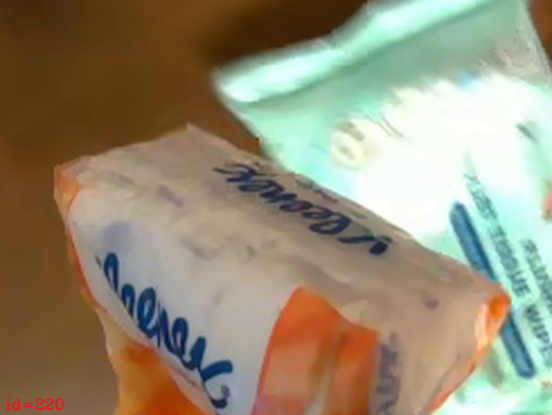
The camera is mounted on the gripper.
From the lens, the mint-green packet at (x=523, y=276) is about 19.8cm away.
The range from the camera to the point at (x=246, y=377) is 7.0cm.
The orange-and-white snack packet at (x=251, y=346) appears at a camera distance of 7.0cm.
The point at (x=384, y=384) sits 6.5cm from the camera.
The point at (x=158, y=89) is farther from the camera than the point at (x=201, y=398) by 12.1cm.
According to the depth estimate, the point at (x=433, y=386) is 7.2cm from the camera.
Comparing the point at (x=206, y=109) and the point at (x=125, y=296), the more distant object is the point at (x=206, y=109).
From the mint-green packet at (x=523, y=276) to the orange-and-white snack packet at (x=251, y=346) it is 14.6cm.
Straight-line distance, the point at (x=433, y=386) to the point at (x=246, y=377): 1.9cm.
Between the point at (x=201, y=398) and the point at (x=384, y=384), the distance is 2.2cm.
